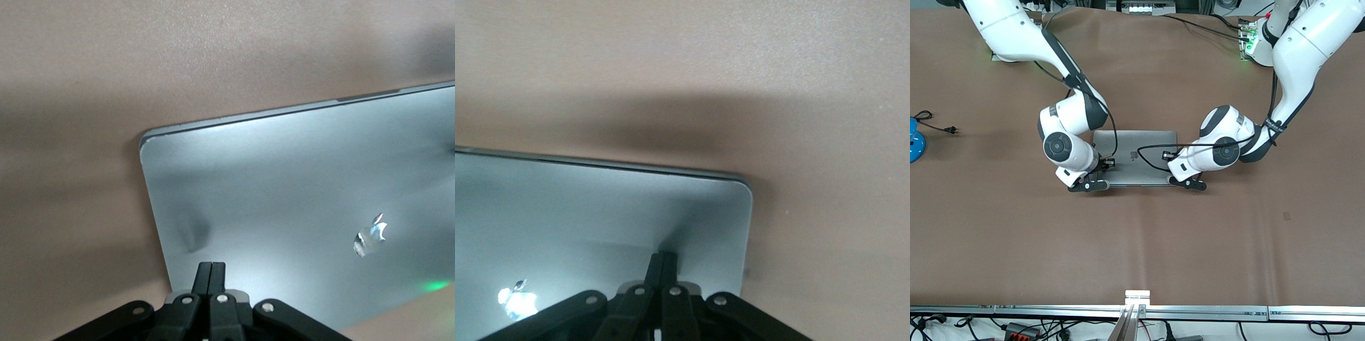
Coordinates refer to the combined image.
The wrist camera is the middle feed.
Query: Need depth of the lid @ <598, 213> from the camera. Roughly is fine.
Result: roughly 16 cm
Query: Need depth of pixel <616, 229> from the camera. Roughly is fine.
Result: roughly 16 cm
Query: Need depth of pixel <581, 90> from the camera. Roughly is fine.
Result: roughly 15 cm
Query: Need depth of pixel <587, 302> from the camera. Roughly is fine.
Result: roughly 11 cm
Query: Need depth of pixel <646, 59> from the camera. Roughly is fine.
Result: roughly 14 cm
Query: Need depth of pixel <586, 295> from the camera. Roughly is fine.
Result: roughly 11 cm
